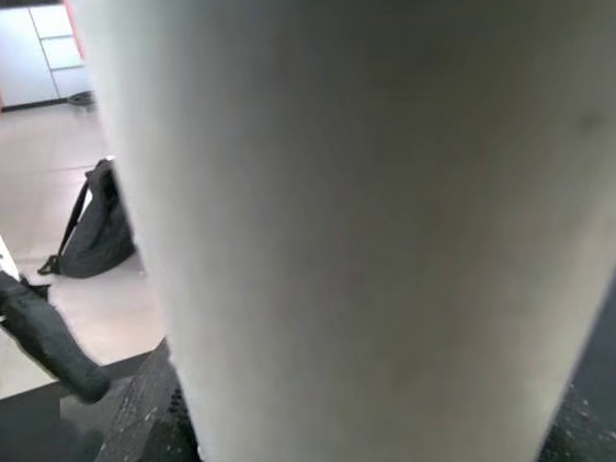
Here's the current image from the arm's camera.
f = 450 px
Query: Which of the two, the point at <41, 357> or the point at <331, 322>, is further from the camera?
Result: the point at <41, 357>
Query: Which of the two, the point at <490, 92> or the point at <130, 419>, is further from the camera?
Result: the point at <130, 419>
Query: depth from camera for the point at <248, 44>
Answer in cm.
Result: 3.5 centimeters
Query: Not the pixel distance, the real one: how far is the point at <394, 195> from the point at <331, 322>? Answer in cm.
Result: 1.5 centimeters
